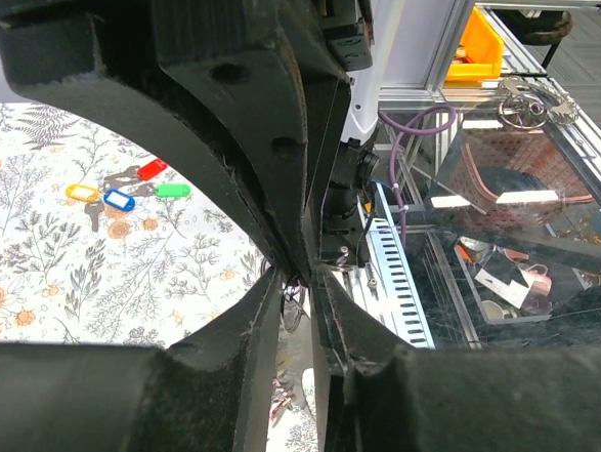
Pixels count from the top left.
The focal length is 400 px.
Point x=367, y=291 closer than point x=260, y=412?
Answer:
No.
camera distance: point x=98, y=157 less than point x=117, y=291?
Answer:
No.
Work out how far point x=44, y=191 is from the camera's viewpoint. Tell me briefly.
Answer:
Along the camera's viewing axis, point x=44, y=191 is 553 mm out.
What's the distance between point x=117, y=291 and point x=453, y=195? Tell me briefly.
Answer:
The actual distance between point x=117, y=291 and point x=453, y=195 is close to 488 mm.
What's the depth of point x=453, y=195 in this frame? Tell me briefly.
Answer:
Point x=453, y=195 sits 610 mm from the camera.
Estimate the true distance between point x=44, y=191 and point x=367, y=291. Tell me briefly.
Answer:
The distance separating point x=44, y=191 and point x=367, y=291 is roughly 462 mm.
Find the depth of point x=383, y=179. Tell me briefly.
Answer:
The z-distance from the camera to point x=383, y=179 is 618 mm.
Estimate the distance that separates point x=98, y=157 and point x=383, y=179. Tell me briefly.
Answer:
Point x=383, y=179 lies at a distance from point x=98, y=157 of about 436 mm.
